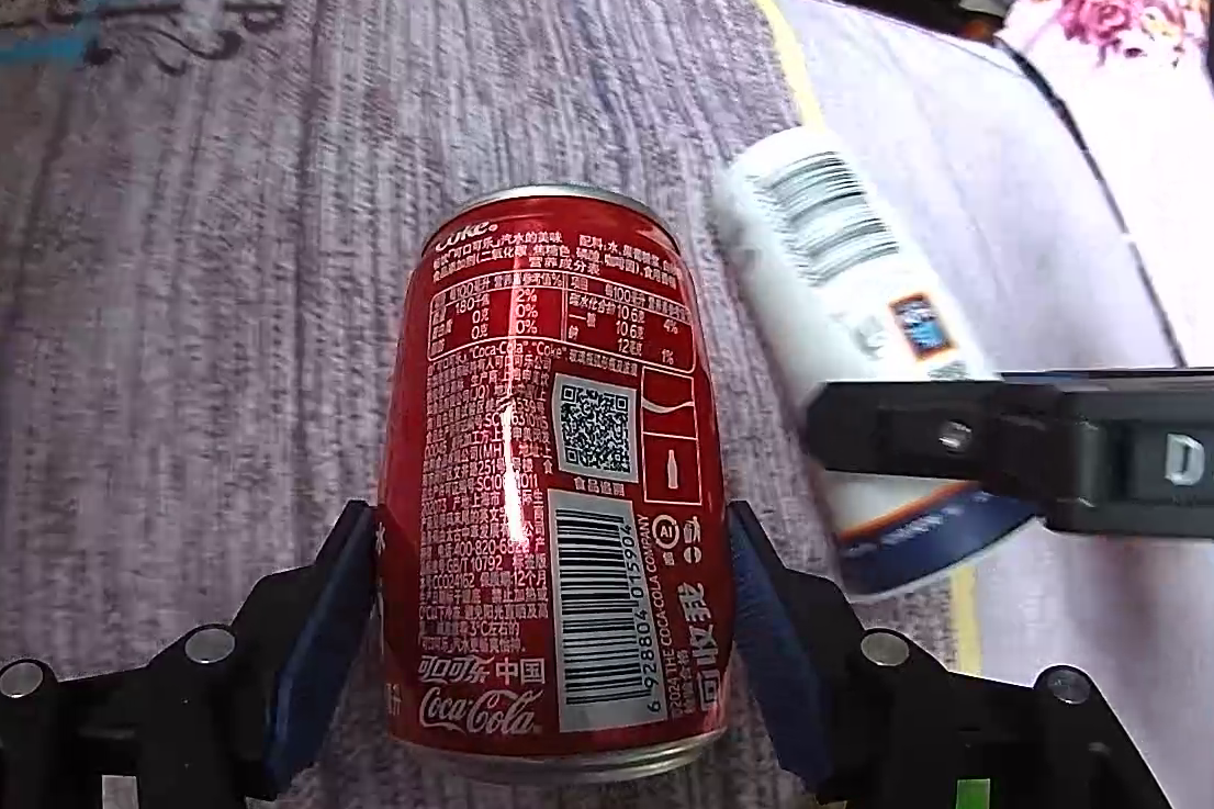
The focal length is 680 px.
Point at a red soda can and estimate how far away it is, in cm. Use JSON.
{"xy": [552, 499], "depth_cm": 9.9}
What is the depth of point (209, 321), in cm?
14.7
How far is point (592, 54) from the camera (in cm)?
21.1
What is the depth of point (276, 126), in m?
0.171
